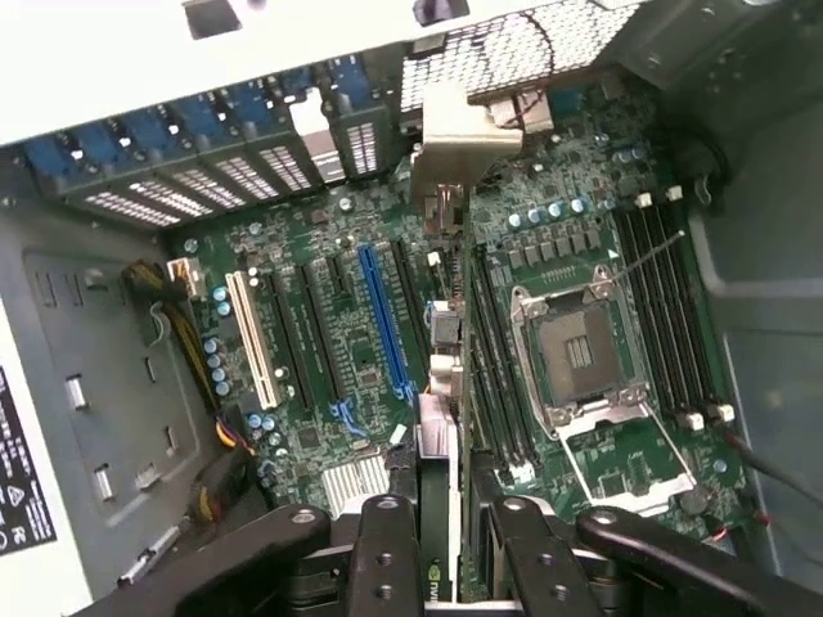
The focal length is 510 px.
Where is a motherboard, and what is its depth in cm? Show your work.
Location: (598, 382)
Edge pixels: (244, 421), (702, 294)
Size in pixels = sqrt((702 - 244)^2 + (421 - 294)^2) = 475 px
True size: about 30.7 cm
Depth = focal length * true size / size in pixels = 510 * 30.7 / 475 = 33.0 cm
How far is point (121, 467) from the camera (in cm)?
21.7
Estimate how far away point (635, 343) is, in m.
0.33
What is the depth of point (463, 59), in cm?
23.3
